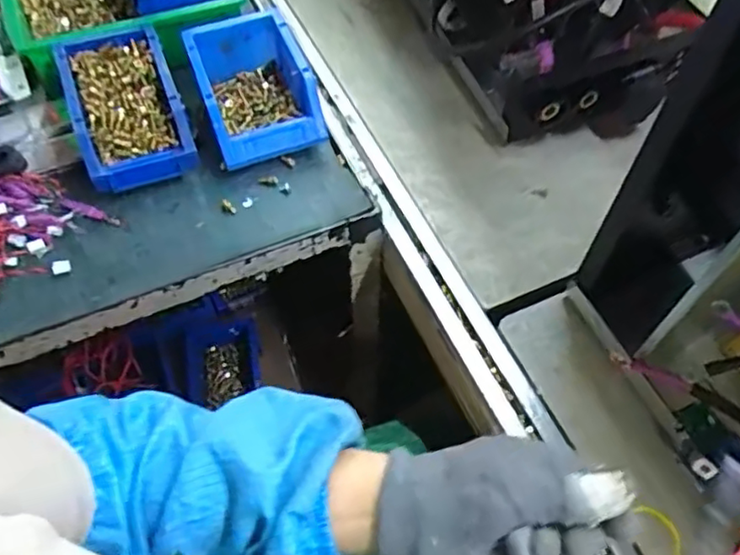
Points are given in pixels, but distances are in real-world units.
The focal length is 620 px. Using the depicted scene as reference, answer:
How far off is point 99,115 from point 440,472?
1.565 ft

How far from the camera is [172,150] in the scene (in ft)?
1.945

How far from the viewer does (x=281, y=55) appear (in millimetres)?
675

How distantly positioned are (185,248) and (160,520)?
0.298 m

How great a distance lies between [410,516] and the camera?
0.334m

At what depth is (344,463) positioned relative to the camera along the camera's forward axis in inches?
14.29

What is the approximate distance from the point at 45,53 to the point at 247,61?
201 millimetres

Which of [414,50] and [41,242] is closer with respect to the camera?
[41,242]

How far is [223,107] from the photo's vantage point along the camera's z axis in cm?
65.1

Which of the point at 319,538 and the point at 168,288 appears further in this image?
the point at 168,288

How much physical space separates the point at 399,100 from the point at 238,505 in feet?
1.690

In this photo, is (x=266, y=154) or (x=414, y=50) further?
(x=414, y=50)

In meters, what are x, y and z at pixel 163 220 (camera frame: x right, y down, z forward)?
(-0.202, -0.056, 0.602)

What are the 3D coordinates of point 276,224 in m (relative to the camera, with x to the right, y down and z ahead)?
(-0.091, -0.052, 0.601)

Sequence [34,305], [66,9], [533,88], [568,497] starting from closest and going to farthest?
[568,497]
[34,305]
[533,88]
[66,9]

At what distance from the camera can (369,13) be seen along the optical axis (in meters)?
0.807

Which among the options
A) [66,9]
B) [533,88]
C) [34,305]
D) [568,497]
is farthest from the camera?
[66,9]

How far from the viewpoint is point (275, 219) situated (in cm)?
60.5

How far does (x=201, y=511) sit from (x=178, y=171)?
1.203 feet

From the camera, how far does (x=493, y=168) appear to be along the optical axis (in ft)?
2.157

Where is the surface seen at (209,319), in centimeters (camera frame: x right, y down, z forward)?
(-24.5, 6.4, 93.9)

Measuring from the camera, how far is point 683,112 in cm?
36.6

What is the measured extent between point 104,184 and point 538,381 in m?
0.443
